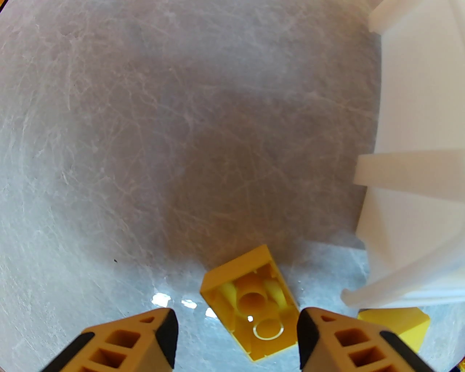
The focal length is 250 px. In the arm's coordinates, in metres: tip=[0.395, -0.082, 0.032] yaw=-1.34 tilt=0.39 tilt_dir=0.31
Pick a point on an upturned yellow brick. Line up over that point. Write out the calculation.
Upturned yellow brick: pixel (250, 305)
Going straight down, the gripper lands at: (218, 307)
Gap right in the picture ≈ 0.013 m
Gap up in the picture ≈ 0.000 m
Picture right, in the arm's axes = (cos(yaw), sin(yaw)) = (cos(-1.34), sin(-1.34)) = (0.229, -0.973)
Picture up, in the arm's axes = (-sin(yaw), cos(yaw)) = (0.973, 0.229)
Move = gap right × picture right + gap up × picture up = 0.013 × (0.229, -0.973) + 0.000 × (0.973, 0.229) = (0.003, -0.013) m
Goal = tip + move = (0.395, -0.082) + (0.003, -0.013) = (0.398, -0.095) m
Length of the move = √(0.003² + (-0.013)²) = 0.013 m
Already lined up (within 0.02 m)? 0.013 < 0.02, so yes
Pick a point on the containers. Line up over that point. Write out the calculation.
Containers: pixel (410, 109)
Going straight down, the gripper lands at: (218, 307)
Gap right in the picture ≈ 0.078 m
Gap up in the picture ≈ 0.082 m
Picture right, in the arm's axes = (cos(yaw), sin(yaw)) = (cos(-1.34), sin(-1.34)) = (0.229, -0.973)
Picture up, in the arm's axes = (-sin(yaw), cos(yaw)) = (0.973, 0.229)
Move = gap right × picture right + gap up × picture up = 0.078 × (0.229, -0.973) + 0.082 × (0.973, 0.229) = (0.098, -0.057) m
Goal = tip + move = (0.395, -0.082) + (0.098, -0.057) = (0.493, -0.139) m
Length of the move = √(0.098² + (-0.057)²) = 0.113 m
Already lined up (within 0.02 m)? 0.113 ≥ 0.02, so no
